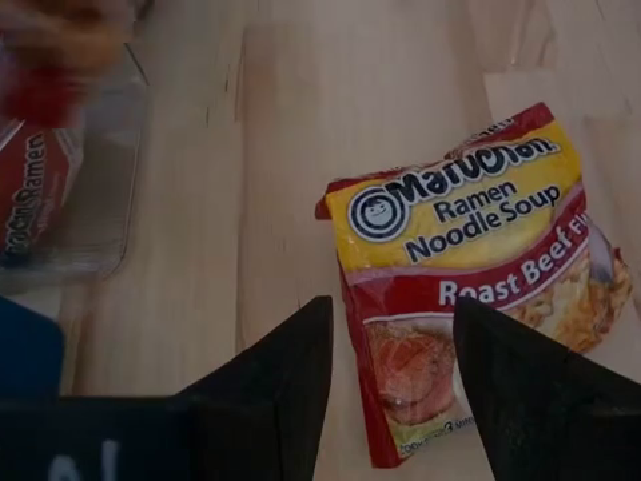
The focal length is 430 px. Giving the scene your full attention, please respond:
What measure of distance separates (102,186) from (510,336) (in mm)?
242

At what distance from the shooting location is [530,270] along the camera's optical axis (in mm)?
164

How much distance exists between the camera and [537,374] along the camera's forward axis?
64 millimetres

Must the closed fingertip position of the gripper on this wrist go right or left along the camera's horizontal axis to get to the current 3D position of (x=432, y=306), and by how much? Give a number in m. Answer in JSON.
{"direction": "right", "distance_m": 0.021}

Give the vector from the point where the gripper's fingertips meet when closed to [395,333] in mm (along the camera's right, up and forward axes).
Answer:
(8, -14, 51)

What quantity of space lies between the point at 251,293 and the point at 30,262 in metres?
0.124

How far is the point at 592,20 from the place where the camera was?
24.4 centimetres

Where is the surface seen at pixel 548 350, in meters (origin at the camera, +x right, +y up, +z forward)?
(0.040, -0.019, 0.071)

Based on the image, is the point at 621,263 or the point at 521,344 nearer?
the point at 521,344

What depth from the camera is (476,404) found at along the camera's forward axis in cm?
8.8

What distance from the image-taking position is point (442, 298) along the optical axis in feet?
0.520

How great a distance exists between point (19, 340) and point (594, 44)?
333 mm

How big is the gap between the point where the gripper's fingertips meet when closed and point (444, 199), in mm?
75

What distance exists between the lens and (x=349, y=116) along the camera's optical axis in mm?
247

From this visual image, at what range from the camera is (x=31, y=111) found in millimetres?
169

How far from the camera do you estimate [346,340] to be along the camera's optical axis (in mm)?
203

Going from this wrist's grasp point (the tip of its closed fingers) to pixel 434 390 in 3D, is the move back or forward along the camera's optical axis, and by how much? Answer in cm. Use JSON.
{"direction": "forward", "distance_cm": 4.7}

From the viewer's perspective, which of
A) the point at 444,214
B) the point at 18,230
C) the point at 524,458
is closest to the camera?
the point at 524,458

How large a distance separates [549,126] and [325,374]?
0.169m

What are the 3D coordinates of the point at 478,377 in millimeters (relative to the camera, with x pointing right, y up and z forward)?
(33, -28, 86)

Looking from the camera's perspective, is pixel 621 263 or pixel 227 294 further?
pixel 227 294

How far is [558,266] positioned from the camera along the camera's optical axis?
0.166 metres

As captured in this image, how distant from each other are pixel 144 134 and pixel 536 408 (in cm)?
25.7

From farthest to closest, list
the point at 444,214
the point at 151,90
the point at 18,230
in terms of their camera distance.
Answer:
the point at 151,90 > the point at 18,230 > the point at 444,214

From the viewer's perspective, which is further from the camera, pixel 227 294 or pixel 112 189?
pixel 112 189

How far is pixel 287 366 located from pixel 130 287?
185 mm

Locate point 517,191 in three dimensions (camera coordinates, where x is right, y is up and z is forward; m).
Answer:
(0.082, 0.020, 0.172)
